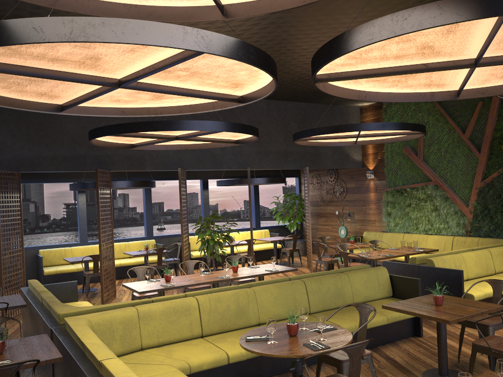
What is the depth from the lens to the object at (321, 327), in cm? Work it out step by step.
Opposite edges: (319, 315), (323, 340)
Actual size parallel to the image plane ≈ 22.5 cm
Apparent size = √((323 - 319)² + (340 - 315)²) = 25 px
Focal length ≈ 490 px
Depth = focal length · actual size / apparent size = 490 · 22.5 / 25 = 441.0 cm
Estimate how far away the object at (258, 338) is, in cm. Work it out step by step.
Opposite edges: (245, 338), (271, 338)
Actual size parallel to the image plane ≈ 23.0 cm
Apparent size = 271 - 245 = 26 px
Depth = focal length · actual size / apparent size = 490 · 23.0 / 26 = 433.5 cm
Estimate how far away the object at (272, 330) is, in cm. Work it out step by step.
Opposite edges: (271, 317), (272, 343)
Actual size parallel to the image plane ≈ 22.3 cm
Apparent size = √((272 - 271)² + (343 - 317)²) = 26 px
Depth = focal length · actual size / apparent size = 490 · 22.3 / 26 = 420.3 cm
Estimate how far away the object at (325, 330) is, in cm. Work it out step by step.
Opposite edges: (310, 331), (334, 325)
Actual size parallel to the image plane ≈ 22.4 cm
Apparent size = √((334 - 310)² + (331 - 325)²) = 25 px
Depth = focal length · actual size / apparent size = 490 · 22.4 / 25 = 439.0 cm
